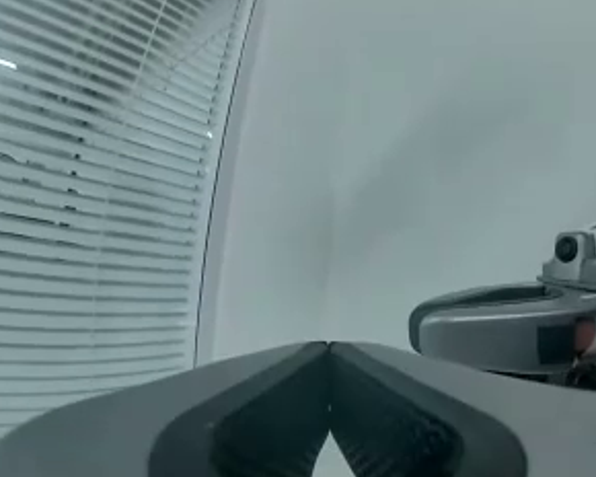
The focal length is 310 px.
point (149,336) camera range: 492 mm
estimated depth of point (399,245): 605 mm
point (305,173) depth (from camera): 667 mm
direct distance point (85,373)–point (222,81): 544 mm
